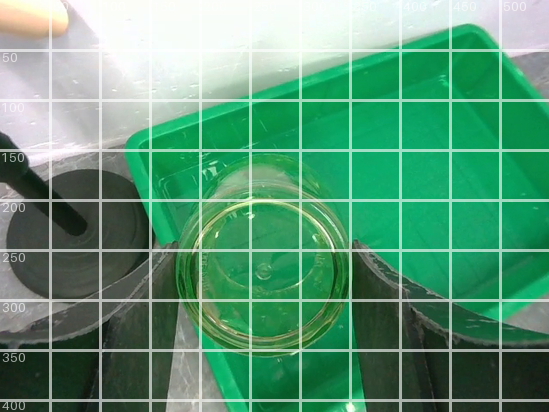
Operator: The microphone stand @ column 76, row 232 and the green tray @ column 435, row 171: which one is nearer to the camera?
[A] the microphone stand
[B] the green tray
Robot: [A]
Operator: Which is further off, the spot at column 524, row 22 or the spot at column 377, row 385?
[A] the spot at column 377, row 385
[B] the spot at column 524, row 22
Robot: [B]
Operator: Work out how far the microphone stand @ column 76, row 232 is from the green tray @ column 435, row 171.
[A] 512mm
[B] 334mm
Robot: [B]
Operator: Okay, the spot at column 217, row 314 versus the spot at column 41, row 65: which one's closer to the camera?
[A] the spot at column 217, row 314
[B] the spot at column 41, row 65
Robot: [A]
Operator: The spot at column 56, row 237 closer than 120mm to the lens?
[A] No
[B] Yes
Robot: [A]
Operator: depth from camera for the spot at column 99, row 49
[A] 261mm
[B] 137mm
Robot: [A]
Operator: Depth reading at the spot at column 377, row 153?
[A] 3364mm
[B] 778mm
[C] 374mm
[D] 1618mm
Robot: [C]
